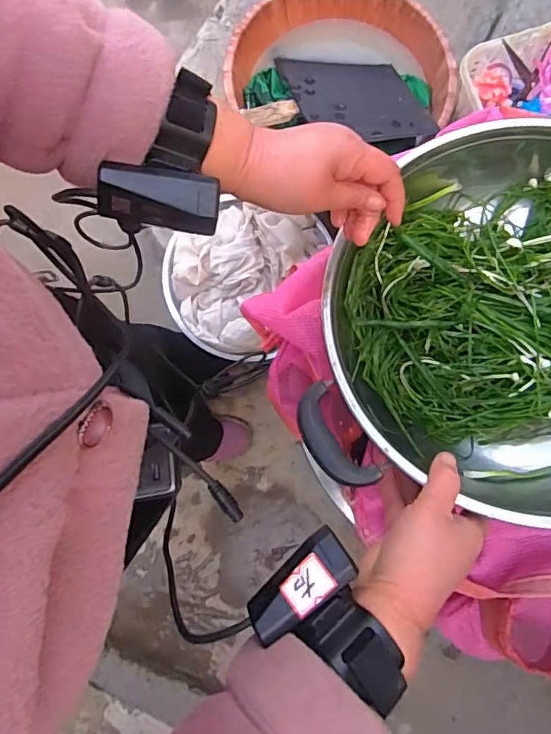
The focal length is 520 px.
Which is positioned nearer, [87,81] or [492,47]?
[87,81]

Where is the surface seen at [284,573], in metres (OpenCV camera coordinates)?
(0.009, 0.124, 0.345)

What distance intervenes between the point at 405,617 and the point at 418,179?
1.291 ft

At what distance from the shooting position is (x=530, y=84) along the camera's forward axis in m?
0.69

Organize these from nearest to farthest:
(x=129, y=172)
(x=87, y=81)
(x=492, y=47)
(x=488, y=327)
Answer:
1. (x=87, y=81)
2. (x=129, y=172)
3. (x=488, y=327)
4. (x=492, y=47)

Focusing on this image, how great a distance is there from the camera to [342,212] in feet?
1.32

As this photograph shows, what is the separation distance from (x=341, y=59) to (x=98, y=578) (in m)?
0.89

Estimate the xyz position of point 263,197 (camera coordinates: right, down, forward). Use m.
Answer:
(-0.007, -0.119, 0.348)

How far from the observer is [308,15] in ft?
2.76

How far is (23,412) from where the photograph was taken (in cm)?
21.8

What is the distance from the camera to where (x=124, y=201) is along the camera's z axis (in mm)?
304

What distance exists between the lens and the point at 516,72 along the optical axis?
2.341ft

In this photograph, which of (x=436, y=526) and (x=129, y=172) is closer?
(x=129, y=172)

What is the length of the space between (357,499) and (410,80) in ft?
2.31

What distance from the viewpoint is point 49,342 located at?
24.1 centimetres

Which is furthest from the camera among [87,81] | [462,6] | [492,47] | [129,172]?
[462,6]

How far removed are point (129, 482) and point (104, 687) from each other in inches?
39.74

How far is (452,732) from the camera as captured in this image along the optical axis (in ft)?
3.88

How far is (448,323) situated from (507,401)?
0.08 metres

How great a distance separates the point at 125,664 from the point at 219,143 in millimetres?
1176

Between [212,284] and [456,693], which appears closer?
[212,284]

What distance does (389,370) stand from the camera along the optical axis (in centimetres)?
46.6

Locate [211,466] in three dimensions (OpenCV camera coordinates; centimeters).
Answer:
(-13.3, 20.8, 123.0)
